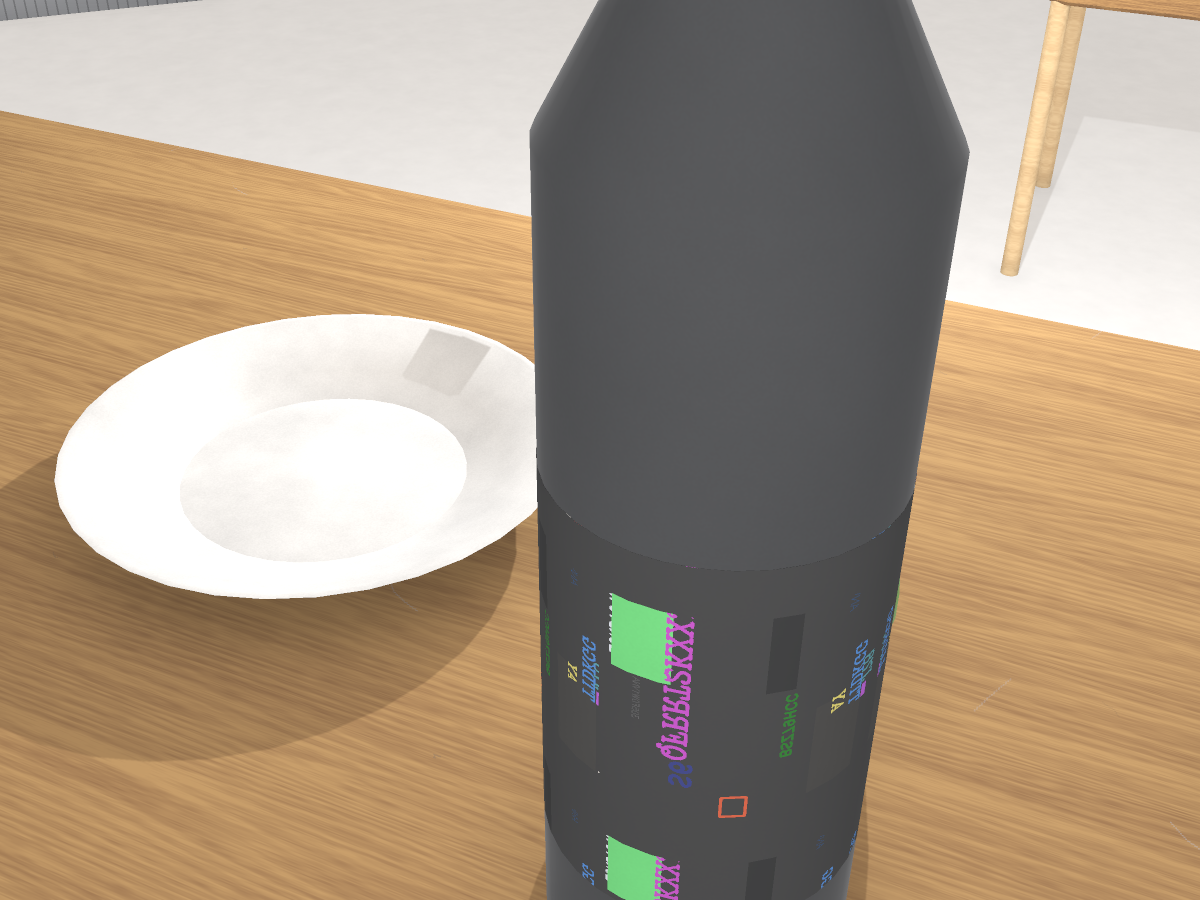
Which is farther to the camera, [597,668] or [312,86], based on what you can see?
[312,86]

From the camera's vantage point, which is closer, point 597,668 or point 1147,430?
point 597,668

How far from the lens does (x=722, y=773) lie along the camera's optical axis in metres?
0.320

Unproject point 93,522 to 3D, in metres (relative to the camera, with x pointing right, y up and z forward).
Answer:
(-0.190, -0.027, 0.520)

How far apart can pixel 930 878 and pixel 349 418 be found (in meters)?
0.321

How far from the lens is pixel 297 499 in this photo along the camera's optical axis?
22.10 inches

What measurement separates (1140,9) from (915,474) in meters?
1.864

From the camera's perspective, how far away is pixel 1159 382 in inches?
25.58

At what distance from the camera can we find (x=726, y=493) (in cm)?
27.6

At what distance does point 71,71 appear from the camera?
2.981 meters

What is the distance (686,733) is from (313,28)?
3183mm

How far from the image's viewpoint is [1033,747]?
0.457 meters

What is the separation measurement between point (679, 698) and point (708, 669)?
12mm

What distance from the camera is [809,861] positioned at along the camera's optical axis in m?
0.349

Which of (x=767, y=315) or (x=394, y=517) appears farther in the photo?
(x=394, y=517)

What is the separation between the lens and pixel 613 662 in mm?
312

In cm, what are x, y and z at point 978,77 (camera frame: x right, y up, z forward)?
(81.7, 80.4, 299.1)
